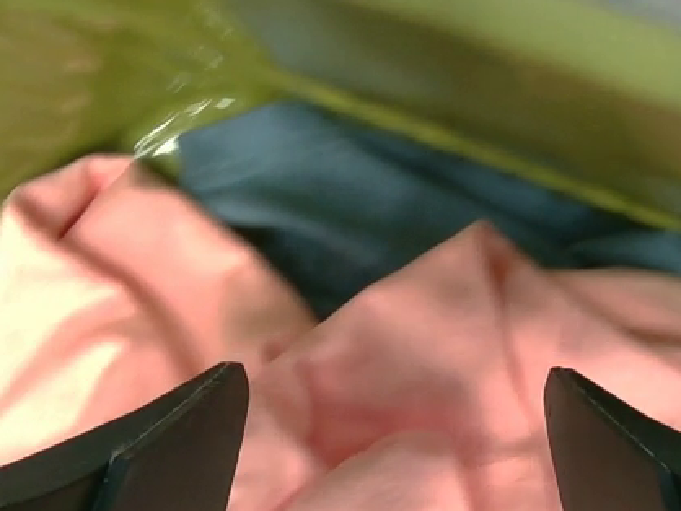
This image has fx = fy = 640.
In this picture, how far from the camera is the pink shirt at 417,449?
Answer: It's roughly 16 centimeters from the lens.
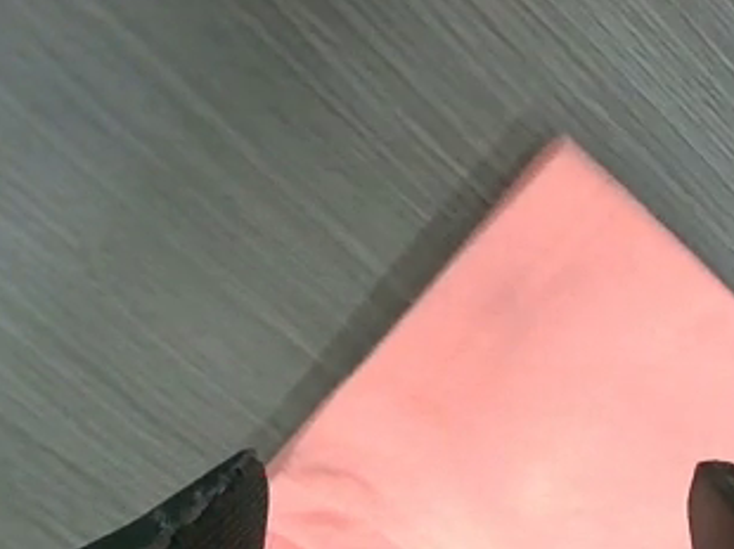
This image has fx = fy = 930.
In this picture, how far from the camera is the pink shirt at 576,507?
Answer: It's roughly 27 centimeters from the lens.
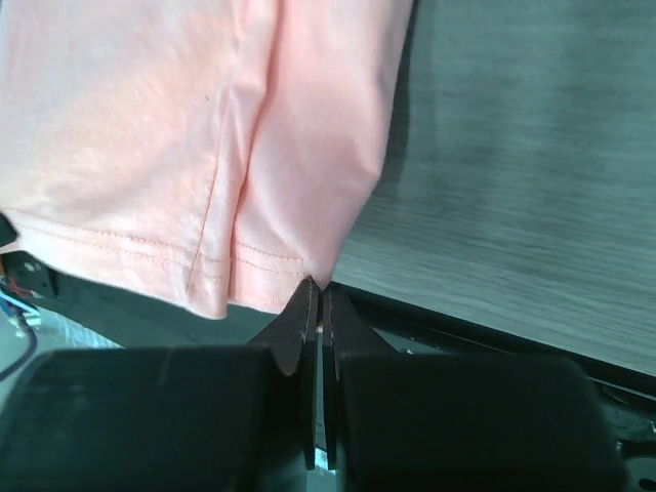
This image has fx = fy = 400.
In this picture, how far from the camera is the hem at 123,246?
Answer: It's roughly 17 centimeters from the lens.
